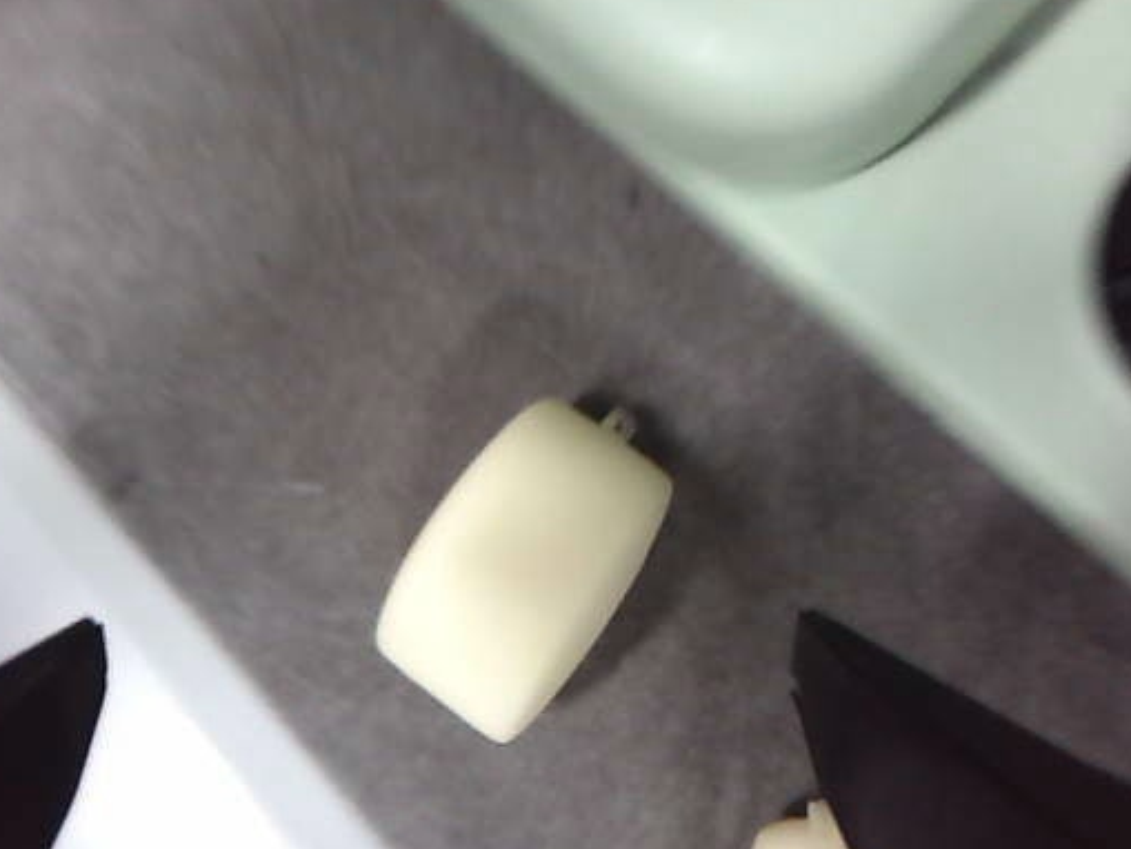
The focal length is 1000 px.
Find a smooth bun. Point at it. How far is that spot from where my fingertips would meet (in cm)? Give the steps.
Where the fingertips would meet: at (456, 648), depth ≈ 12.3 cm
Smooth bun: at (527, 570), depth ≈ 17.6 cm
Forward = object depth - fingertip depth = 17.6 - 12.3 = 5.3 cm
Right of the fingertips ≈ 1.3 cm
Down from the fingertips ≈ -0.1 cm
Straight-line distance = sqrt(forward^2 + right^2 + down^2) = sqrt(5.3^2 + 1.3^2 + (-0.1)^2) = 5.5 cm
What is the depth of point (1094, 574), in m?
0.182
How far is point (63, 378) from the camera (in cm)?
25.2
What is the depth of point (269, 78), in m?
0.238
